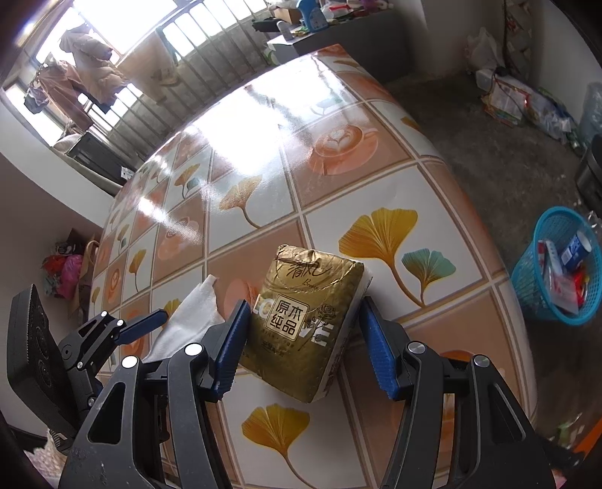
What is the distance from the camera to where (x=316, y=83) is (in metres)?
0.240

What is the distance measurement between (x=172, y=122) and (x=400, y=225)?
2.475 m

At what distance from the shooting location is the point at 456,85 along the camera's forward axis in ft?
2.380

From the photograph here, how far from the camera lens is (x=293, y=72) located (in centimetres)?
28.4

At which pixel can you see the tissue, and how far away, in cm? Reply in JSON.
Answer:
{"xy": [192, 315], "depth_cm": 16.8}

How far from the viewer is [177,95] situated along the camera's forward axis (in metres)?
1.547

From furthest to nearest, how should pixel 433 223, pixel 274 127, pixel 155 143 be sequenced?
pixel 155 143
pixel 274 127
pixel 433 223

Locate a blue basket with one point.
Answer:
(557,312)

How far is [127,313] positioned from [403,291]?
1.022 ft

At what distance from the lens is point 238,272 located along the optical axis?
16.9 centimetres

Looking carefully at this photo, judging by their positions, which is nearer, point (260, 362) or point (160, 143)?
point (260, 362)

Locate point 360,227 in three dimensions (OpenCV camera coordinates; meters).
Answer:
(0.032, -0.013, 0.142)

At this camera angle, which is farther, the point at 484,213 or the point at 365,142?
the point at 484,213

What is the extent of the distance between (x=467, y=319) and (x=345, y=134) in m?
0.167

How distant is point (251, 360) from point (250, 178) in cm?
16.5

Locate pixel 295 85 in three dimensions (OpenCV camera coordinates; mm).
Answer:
(-18, -222, 258)

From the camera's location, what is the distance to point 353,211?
0.486 ft

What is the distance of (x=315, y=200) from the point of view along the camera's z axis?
165mm

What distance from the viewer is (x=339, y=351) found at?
0.101m
